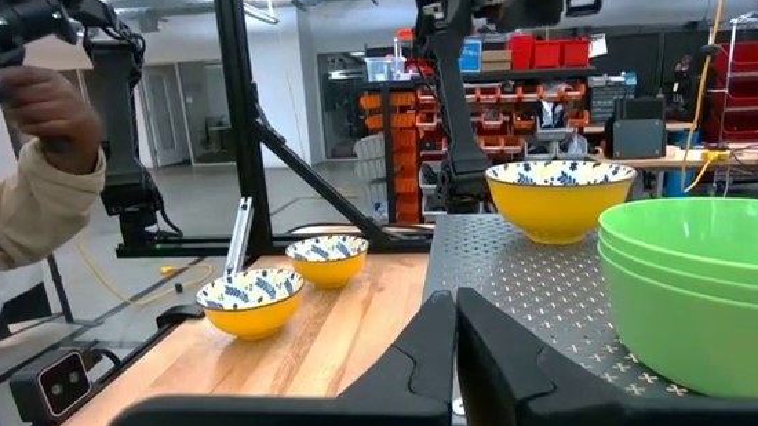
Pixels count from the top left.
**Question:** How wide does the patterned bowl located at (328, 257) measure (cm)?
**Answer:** Close to 10.2 centimeters.

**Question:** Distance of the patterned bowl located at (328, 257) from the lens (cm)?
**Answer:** The patterned bowl located at (328, 257) sits about 68.6 centimeters away.

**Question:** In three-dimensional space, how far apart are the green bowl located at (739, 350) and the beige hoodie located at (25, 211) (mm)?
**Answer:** Around 647 millimeters, point to point.

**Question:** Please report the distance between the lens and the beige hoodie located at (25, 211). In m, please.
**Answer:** Roughly 0.497 meters.

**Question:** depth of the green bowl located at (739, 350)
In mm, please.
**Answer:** 158 millimeters, roughly.

